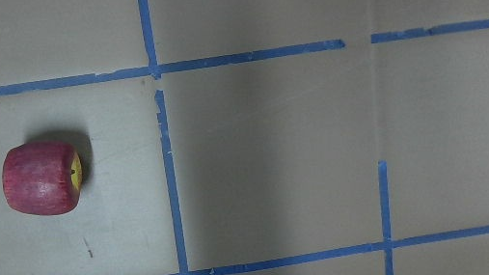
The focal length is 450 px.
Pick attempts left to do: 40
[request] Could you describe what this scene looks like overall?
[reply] A dark red, apple-like object with a yellowish patch sits at the left on a plain greyish surface. Strips of blue tape run across the surface in a rough grid, with a few gaps in the lines. The rest of the surface is mostly bare.
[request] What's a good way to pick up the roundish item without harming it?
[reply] Grip it gently around its sides
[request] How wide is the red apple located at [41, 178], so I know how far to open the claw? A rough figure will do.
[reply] 8 centimeters.
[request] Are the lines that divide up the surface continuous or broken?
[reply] Broken in places
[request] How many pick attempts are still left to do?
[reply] 40 pick attempts
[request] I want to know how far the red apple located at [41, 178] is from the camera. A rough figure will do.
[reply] 42 centimeters.
